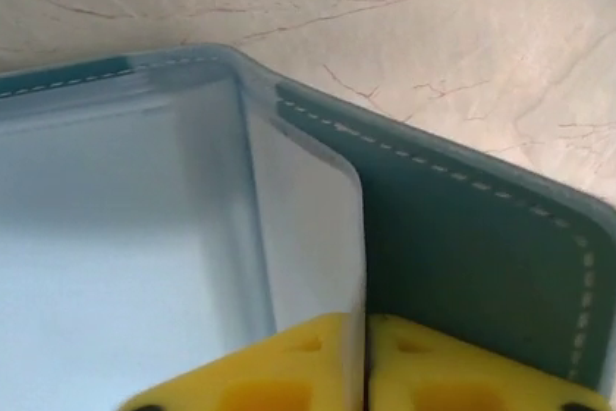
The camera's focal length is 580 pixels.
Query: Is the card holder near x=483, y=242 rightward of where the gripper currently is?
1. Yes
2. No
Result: 1
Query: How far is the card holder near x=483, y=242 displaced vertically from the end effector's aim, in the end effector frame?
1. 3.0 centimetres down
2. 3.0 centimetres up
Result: 2
